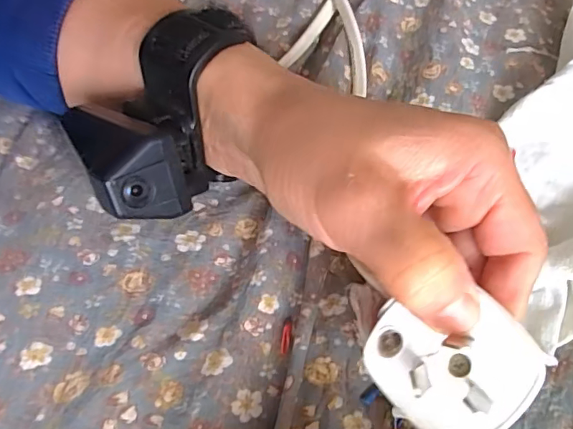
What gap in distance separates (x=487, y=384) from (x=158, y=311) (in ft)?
0.434

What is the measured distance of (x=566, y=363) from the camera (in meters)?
0.194

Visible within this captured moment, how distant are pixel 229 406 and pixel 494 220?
0.388 feet

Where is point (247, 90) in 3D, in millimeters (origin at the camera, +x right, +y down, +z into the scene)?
(-13, -45, 191)

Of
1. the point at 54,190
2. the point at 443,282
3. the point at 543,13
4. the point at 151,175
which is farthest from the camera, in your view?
the point at 543,13

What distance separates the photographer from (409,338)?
153mm

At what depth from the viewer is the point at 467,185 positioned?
0.156 metres

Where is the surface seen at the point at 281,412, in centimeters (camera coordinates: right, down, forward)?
(-0.1, 7.5, 17.9)

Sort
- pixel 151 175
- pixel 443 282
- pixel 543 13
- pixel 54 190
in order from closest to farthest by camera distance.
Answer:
pixel 443 282
pixel 151 175
pixel 54 190
pixel 543 13

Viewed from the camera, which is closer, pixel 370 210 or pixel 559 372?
pixel 370 210

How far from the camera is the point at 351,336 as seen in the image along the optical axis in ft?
0.677

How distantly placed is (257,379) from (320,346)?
29mm

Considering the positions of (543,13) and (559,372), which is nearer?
(559,372)

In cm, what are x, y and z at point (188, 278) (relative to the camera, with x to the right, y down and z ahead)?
(-4.0, 2.9, 21.6)

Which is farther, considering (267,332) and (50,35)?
(50,35)

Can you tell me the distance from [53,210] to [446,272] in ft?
0.614

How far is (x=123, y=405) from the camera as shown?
18.6 centimetres

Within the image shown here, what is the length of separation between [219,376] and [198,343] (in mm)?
17

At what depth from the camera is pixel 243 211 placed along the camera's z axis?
0.796 ft

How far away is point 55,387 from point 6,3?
17.0 cm

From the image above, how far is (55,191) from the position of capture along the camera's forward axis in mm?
251

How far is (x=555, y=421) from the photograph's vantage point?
182 millimetres

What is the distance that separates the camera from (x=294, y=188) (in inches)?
6.27
